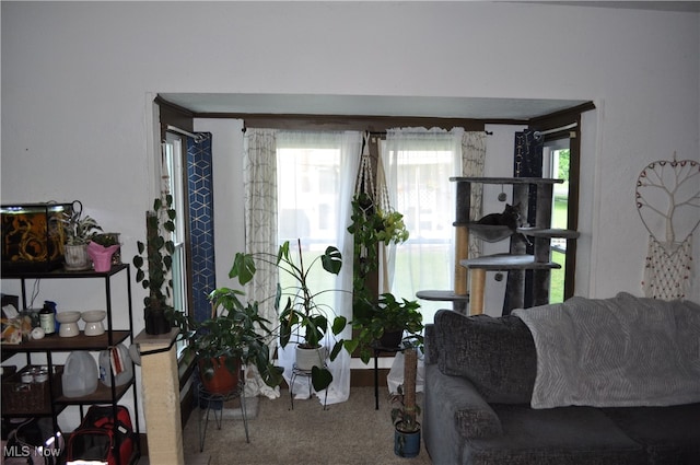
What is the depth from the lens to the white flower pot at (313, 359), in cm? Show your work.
Opposite edges: (295, 358), (327, 358)
True span parallel to the image plane ~ 22.5 cm
Apparent span = 327 - 295 = 32 px
Focal length ~ 510 px
Depth = focal length * true span / apparent span = 510 * 22.5 / 32 = 358.6 cm
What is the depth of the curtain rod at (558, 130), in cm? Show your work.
Opposite edges: (533, 135), (577, 125)
True span parallel to the image plane ~ 31.7 cm
Apparent span = sqrt((577 - 533)**2 + (135 - 125)**2) = 45 px
Depth = focal length * true span / apparent span = 510 * 31.7 / 45 = 359.3 cm
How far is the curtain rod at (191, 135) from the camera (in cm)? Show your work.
Opposite edges: (166, 128), (210, 137)
True span parallel to the image plane ~ 29.9 cm
Apparent span = sqrt((210 - 166)**2 + (137 - 128)**2) = 45 px
Depth = focal length * true span / apparent span = 510 * 29.9 / 45 = 338.9 cm
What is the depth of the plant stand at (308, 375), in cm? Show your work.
Opposite edges: (293, 363), (293, 409)
True span parallel to the image plane ~ 33.3 cm
Apparent span = 409 - 363 = 46 px
Depth = focal length * true span / apparent span = 510 * 33.3 / 46 = 369.2 cm
